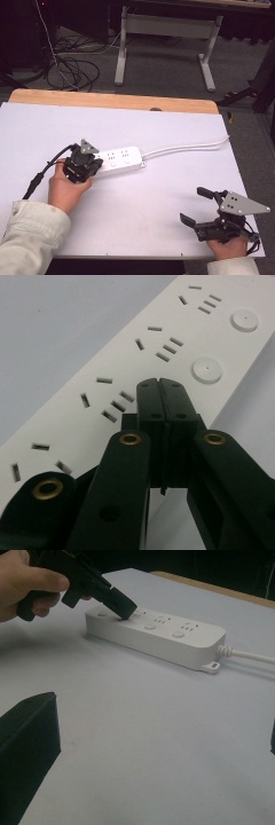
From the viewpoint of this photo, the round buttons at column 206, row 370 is 12.6 centimetres away.
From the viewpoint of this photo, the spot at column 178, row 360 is 13.1 centimetres away.
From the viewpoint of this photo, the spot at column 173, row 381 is 12.1 centimetres away.
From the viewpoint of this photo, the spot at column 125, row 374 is 12.7 centimetres away.
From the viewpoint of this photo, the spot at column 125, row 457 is 6.8 centimetres away.
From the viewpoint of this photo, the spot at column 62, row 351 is 17.0 centimetres away.
